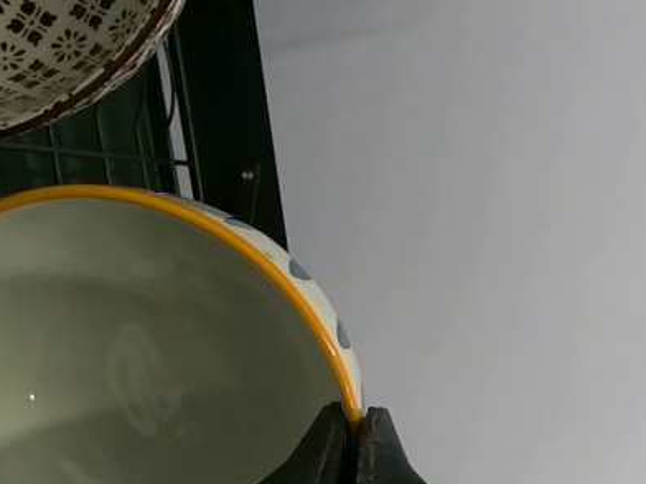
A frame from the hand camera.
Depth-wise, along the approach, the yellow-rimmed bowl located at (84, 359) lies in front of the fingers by 0.024 metres.
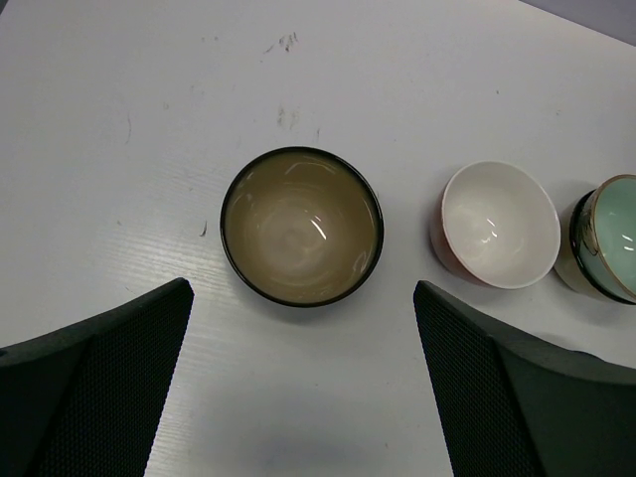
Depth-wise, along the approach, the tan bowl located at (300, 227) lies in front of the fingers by 0.144 metres.
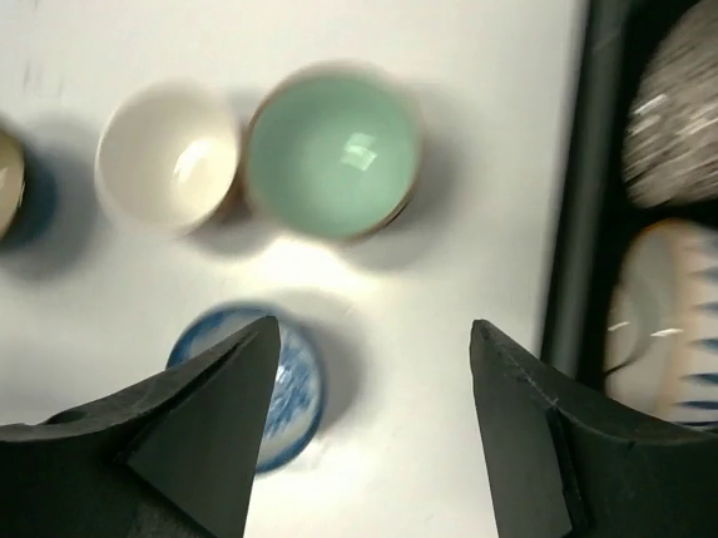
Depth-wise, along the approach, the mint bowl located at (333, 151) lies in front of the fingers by 0.221 metres.
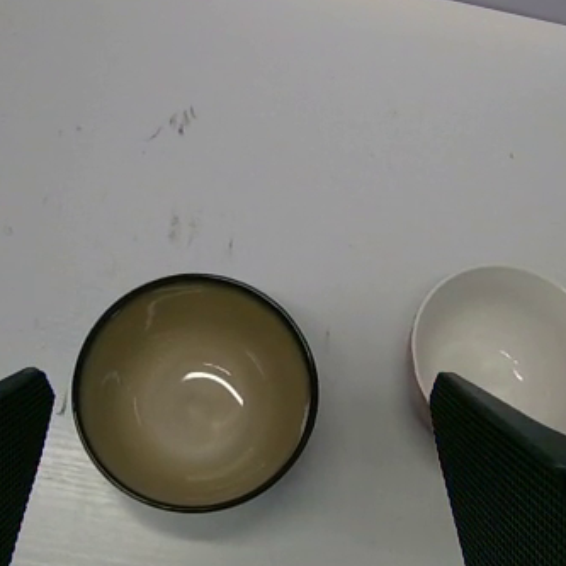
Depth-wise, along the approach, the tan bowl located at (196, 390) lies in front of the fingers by 0.125 metres.
